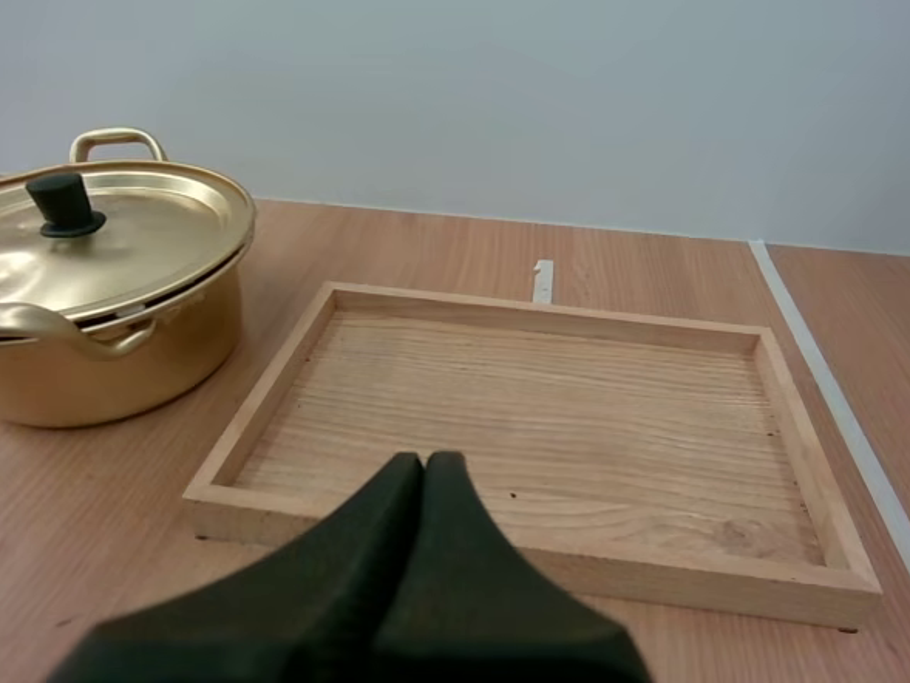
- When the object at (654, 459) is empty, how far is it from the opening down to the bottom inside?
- ~1.6 centimeters
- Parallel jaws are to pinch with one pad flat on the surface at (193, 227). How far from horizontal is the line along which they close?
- ~83 deg
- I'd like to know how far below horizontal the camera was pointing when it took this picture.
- ~38 deg
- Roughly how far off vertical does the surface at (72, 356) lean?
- ~26 deg
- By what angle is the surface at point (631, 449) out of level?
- ~0 deg
